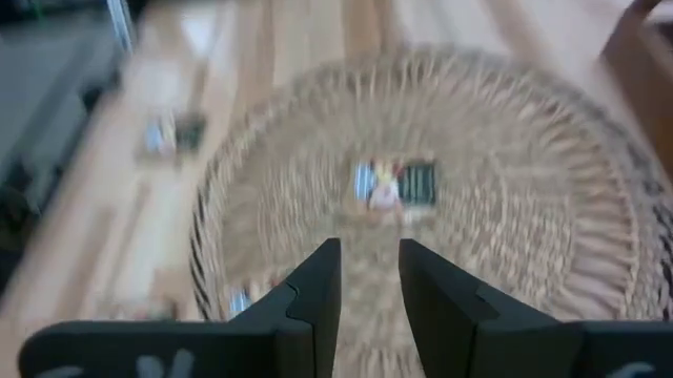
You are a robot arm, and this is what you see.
which one closer to camera, the surface at x=565, y=207 or the surface at x=414, y=326?
the surface at x=414, y=326
Determine the additional camera distance of the surface at x=484, y=169 over the surface at x=545, y=293. (Unit: meters)
0.060 m
Can you estimate how far the surface at x=478, y=16 is from the surface at x=465, y=242 in meters?
0.299 m
i need the depth for the surface at x=465, y=242
(Unit: meters)
0.250 m
Is the surface at x=631, y=180 more remote from the camera than the surface at x=478, y=16? Write 1 for yes and 0 for no.
0
Please compute the straight-line distance between the surface at x=545, y=293 and the surface at x=414, y=326. (Unit: meters)
0.177 m
